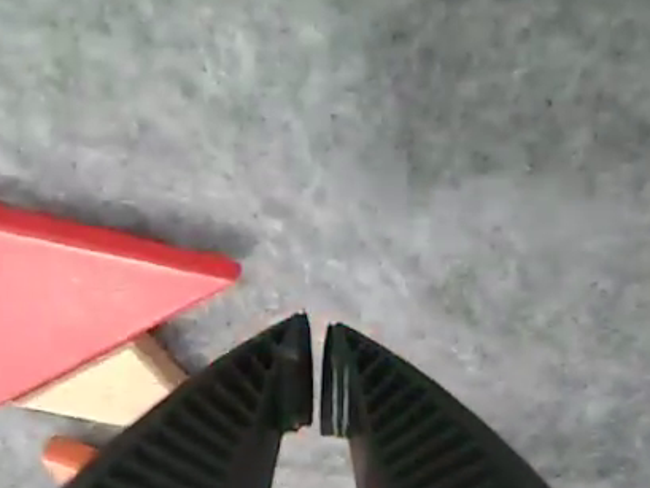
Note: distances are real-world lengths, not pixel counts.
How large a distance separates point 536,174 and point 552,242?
0.051 ft

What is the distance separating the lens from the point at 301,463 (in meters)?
0.179

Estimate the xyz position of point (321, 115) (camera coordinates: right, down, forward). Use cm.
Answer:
(-0.1, -2.5, 13.8)

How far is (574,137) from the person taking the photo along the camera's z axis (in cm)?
13.5

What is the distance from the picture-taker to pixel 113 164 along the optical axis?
0.147m

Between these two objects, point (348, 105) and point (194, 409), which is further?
point (348, 105)

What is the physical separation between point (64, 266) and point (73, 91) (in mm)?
35

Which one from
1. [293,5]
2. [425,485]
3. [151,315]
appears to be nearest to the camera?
[425,485]

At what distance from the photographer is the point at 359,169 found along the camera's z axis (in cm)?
14.3

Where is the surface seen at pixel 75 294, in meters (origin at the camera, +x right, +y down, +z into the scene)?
(-0.051, 0.010, 0.152)

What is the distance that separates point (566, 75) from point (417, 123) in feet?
0.095

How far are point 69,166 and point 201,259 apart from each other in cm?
3.2

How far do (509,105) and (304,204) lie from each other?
0.045m

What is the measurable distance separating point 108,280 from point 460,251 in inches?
2.84

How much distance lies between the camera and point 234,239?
152 mm

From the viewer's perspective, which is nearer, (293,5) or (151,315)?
(293,5)

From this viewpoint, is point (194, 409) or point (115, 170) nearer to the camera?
point (194, 409)

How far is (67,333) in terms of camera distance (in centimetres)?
15.7

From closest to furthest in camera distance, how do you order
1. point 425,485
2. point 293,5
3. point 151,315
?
point 425,485
point 293,5
point 151,315

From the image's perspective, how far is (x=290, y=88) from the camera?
0.448 feet

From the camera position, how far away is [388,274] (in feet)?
0.501

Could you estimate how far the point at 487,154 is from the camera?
0.455ft

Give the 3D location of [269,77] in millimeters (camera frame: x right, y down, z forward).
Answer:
(-11, -32, 136)
